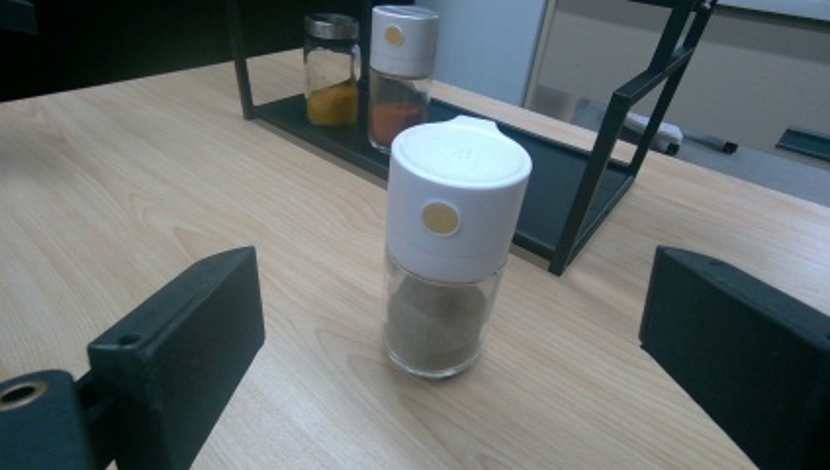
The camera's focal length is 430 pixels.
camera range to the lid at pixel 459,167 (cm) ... 18.7
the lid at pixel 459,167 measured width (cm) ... 5.9
